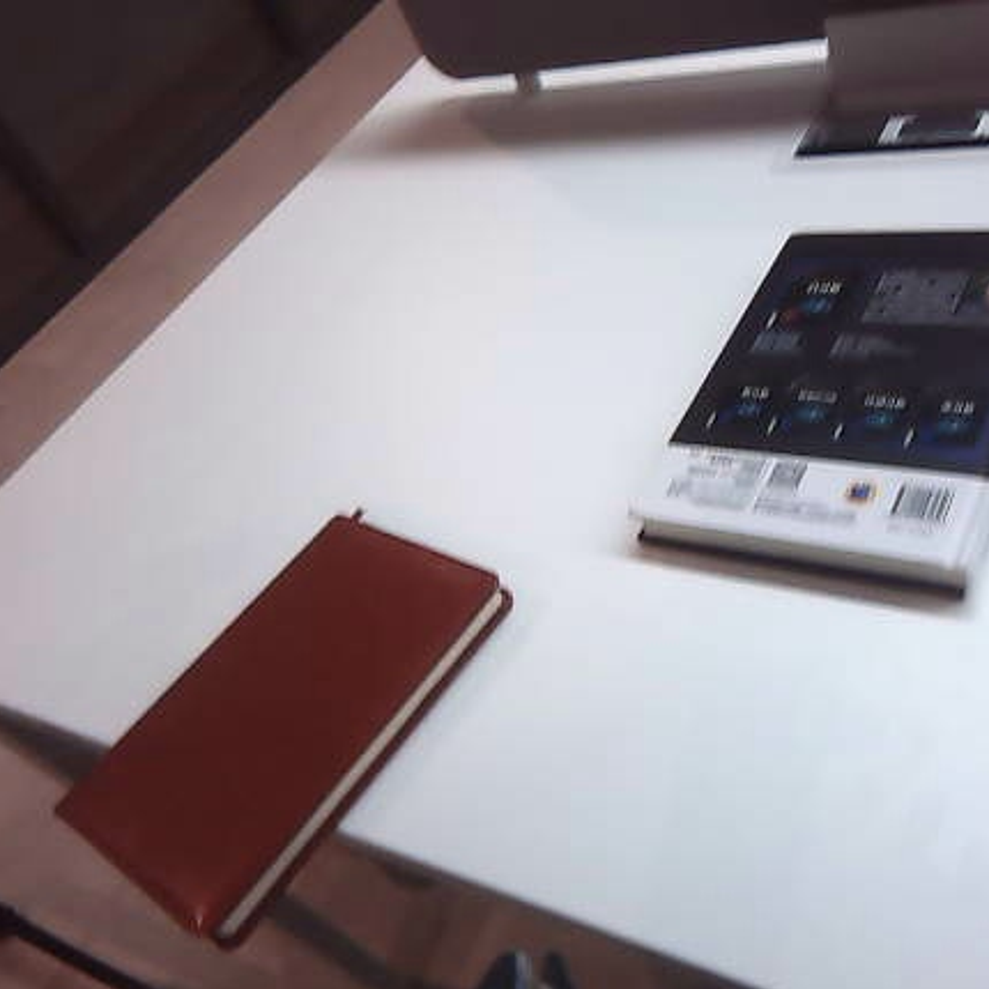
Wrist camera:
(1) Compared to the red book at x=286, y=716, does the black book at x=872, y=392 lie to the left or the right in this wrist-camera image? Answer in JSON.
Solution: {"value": "right"}
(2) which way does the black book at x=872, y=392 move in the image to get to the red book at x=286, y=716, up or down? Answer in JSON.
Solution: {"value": "down"}
